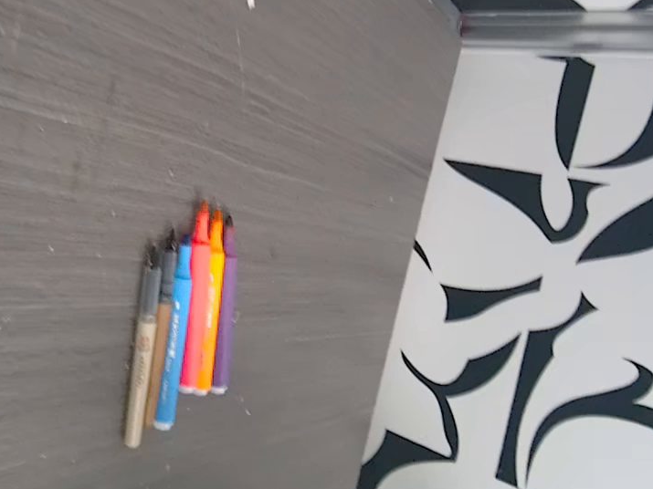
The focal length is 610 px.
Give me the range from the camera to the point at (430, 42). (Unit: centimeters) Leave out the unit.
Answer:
67.2
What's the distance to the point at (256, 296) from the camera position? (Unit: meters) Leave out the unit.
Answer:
0.482
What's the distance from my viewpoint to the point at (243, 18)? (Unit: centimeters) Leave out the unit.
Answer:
40.3
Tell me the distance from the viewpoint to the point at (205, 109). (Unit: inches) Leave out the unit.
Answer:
15.2
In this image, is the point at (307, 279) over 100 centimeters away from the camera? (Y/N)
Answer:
N
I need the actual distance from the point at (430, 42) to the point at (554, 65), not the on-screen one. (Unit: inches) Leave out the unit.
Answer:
6.7
